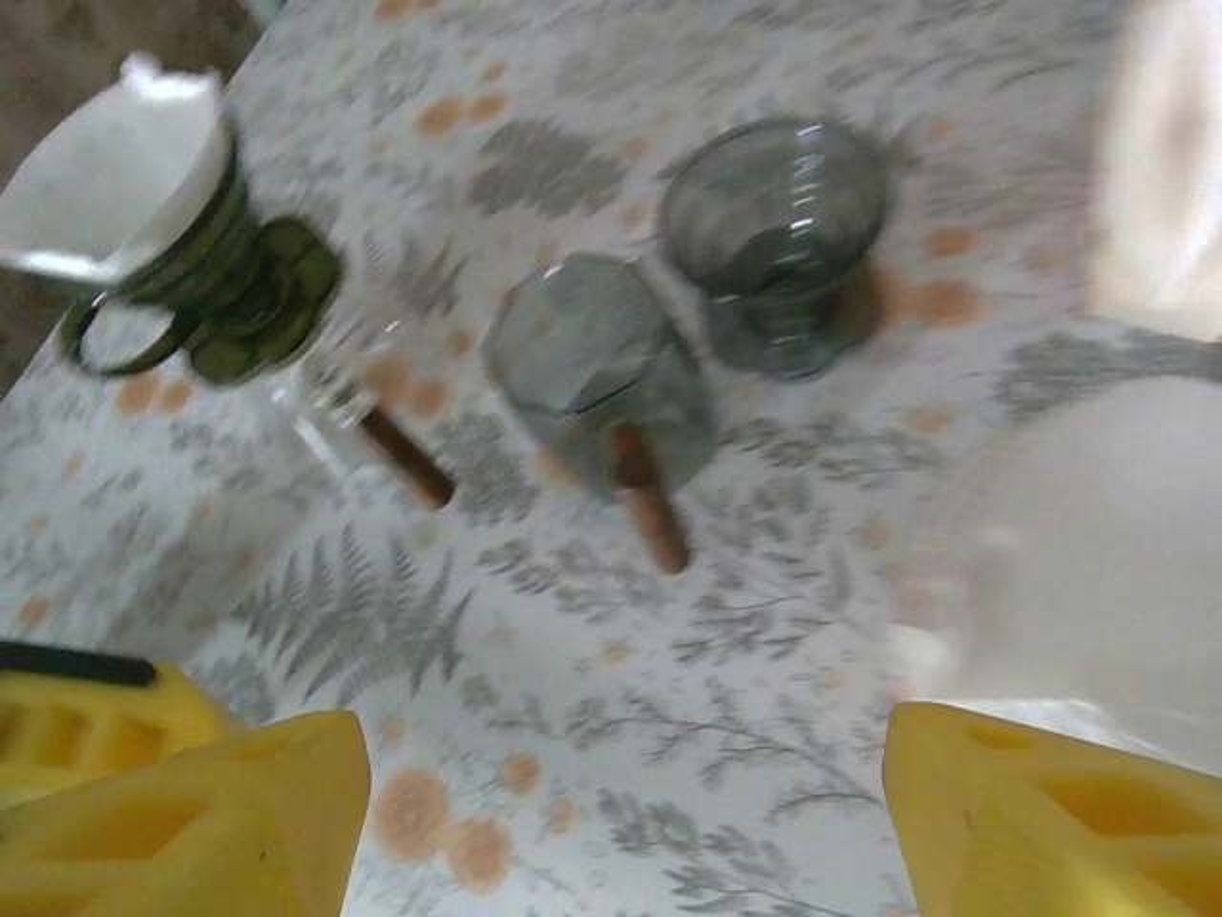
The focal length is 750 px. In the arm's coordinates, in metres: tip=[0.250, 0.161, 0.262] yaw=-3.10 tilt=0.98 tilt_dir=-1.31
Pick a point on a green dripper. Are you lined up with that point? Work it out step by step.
Green dripper: at (230, 289)
Going straight down, the gripper lands at: (816, 826)
Error right in the image ≈ -0.206 m
Error up in the image ≈ 0.211 m
Image right, in the arm's axes = (cos(yaw), sin(yaw)) = (cos(-3.10), sin(-3.10)) = (-0.999, -0.042)
Image up, in the arm's axes = (-sin(yaw), cos(yaw)) = (0.042, -0.999)
Move = error right × image right + error up × image up = -0.206 × (-0.999, -0.042) + 0.211 × (0.042, -0.999) = (0.215, -0.202) m
Goal = tip + move = (0.250, 0.161) + (0.215, -0.202) = (0.465, -0.041) m
Length of the move = √(0.215² + (-0.202)²) = 0.295 m
Lined up (within 0.02 m)? 0.295 ≥ 0.02, so no
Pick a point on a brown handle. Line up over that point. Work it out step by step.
Brown handle: at (650, 507)
Going straight down, the gripper lands at: (816, 826)
Error right in the image ≈ -0.039 m
Error up in the image ≈ 0.110 m
Image right, in the arm's axes = (cos(yaw), sin(yaw)) = (cos(-3.10), sin(-3.10)) = (-0.999, -0.042)
Image up, in the arm's axes = (-sin(yaw), cos(yaw)) = (0.042, -0.999)
Move = error right × image right + error up × image up = -0.039 × (-0.999, -0.042) + 0.110 × (0.042, -0.999) = (0.044, -0.108) m
Goal = tip + move = (0.250, 0.161) + (0.044, -0.108) = (0.294, 0.053) m
Length of the move = √(0.044² + (-0.108)²) = 0.117 m
Lined up before the move (within 0.02 m)? 0.117 ≥ 0.02, so no
